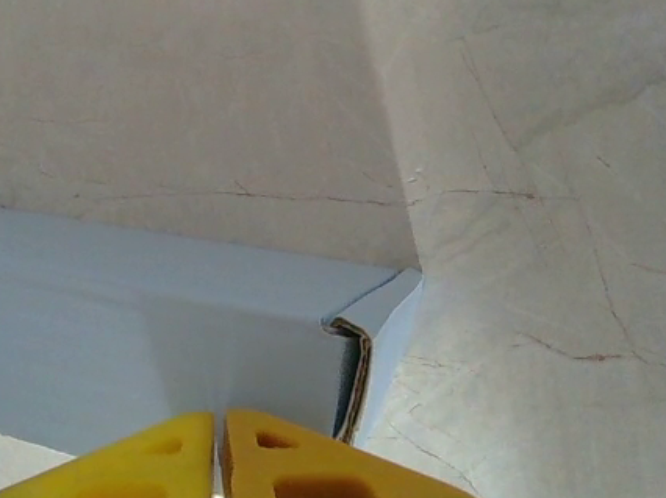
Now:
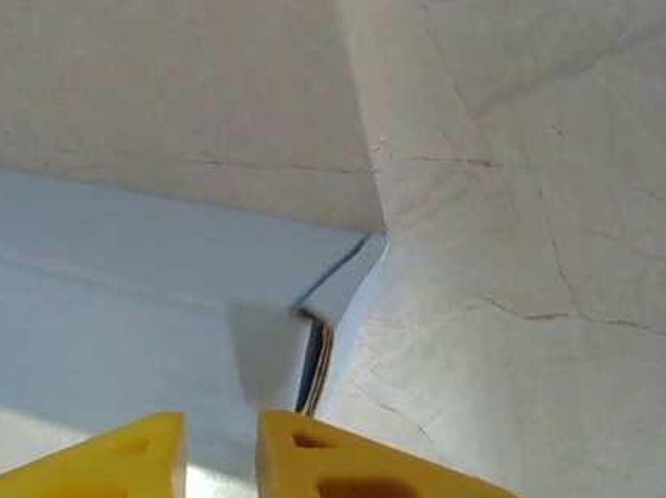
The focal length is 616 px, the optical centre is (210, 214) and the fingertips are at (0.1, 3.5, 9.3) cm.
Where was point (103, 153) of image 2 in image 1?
[135, 185]
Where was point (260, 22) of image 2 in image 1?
[293, 53]
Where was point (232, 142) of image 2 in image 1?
[264, 173]
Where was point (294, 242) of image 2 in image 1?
[328, 275]
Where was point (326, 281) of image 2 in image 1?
[361, 299]
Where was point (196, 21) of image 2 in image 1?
[229, 52]
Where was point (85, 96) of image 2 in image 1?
[117, 127]
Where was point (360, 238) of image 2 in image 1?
[394, 272]
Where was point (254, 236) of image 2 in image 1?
[287, 268]
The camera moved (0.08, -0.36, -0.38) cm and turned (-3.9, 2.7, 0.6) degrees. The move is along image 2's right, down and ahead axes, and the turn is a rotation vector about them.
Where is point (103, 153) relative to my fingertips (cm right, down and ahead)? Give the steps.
Match in image 1: (135, 185)
Lens distortion: small
With the camera's turn undone = (135, 185) rotated by (3.9, -2.7, -0.6) degrees = (104, 143)
Shift in y = 143 − 153 = -10 px
Pixels from centre = 143 − 214 = -71 px
Depth = (focal length × move down − pixels from centre × move ahead) ÷ shift = (616 × (-0.36) − (-71) × (-0.38)) ÷ (-10) = (-221.76 − 26.98) ÷ (-10) = -248.74 ÷ (-10) = 24.9 cm
Right of the camera = (x − centre x) × depth ÷ focal length = (103 − 210) × 24.9 ÷ 616 = -4.3 cm
Down from the camera = (y − centre y) × depth ÷ focal length = (153 − 214) × 24.9 ÷ 616 = -2.5 cm
From the fingertips = (right, down, depth) − fingertips = (-4.3, -2.5, 24.9) − (0.1, 3.5, 9.3) = (-4.4, -6.0, 15.6) cm
Is that point where the fingertips would close? no
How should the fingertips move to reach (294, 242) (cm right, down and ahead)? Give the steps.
Match in image 1: (328, 275)
Lens distortion: small
With the camera's turn undone = (328, 275) rotated by (3.9, -2.7, -0.6) degrees = (298, 231)
Shift in y = 231 − 242 = -11 px
Pixels from centre = 231 − 214 = 17 px
Depth = (focal length × move down − pixels from centre × move ahead) ÷ shift = (616 × (-0.36) − 17 × (-0.38)) ÷ (-11) = (-221.76 − (-6.46)) ÷ (-11) = -215.3 ÷ (-11) = 19.6 cm
Right of the camera = (x − centre x) × depth ÷ focal length = (294 − 210) × 19.6 ÷ 616 = 2.7 cm
Down from the camera = (y − centre y) × depth ÷ focal length = (242 − 214) × 19.6 ÷ 616 = 0.9 cm
From the fingertips = (right, down, depth) − fingertips = (2.7, 0.9, 19.6) − (0.1, 3.5, 9.3) = (2.6, -2.6, 10.3) cm
Is that point where the fingertips would close? no
